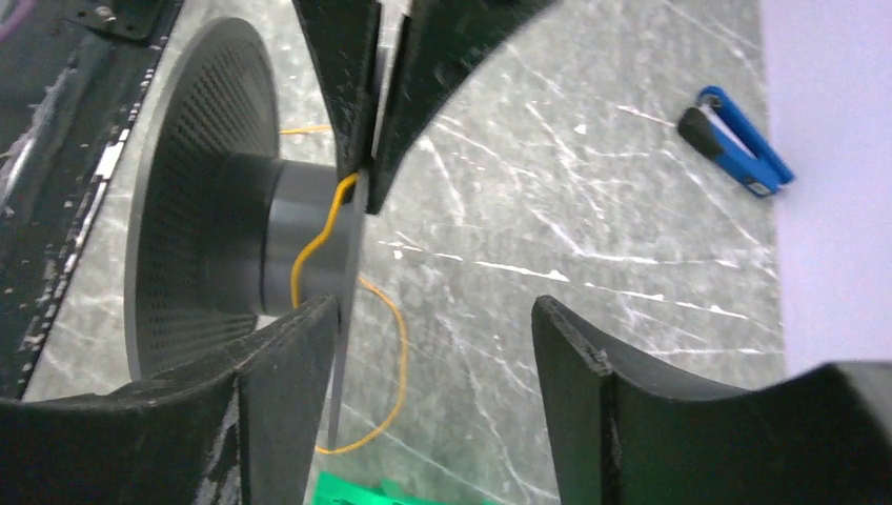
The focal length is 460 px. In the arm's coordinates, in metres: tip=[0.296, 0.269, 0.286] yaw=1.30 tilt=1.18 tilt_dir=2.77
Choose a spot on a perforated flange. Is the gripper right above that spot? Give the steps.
Perforated flange: pixel (215, 116)
Going straight down, the gripper lands at: (372, 358)
Error right in the image ~ -0.085 m
Error up in the image ~ 0.077 m
Image right, in the arm's axes = (cos(yaw), sin(yaw)) = (cos(1.30), sin(1.30)) = (0.267, 0.964)
Image up, in the arm's axes = (-sin(yaw), cos(yaw)) = (-0.964, 0.267)
Move = error right * image right + error up * image up = -0.085 * (0.267, 0.964) + 0.077 * (-0.964, 0.267) = (-0.097, -0.061) m
Goal = tip + move = (0.296, 0.269) + (-0.097, -0.061) = (0.199, 0.208) m
Length of the move = sqrt((-0.097)**2 + (-0.061)**2) = 0.115 m
Lined up (within 0.02 m)? 0.115 >= 0.02, so no
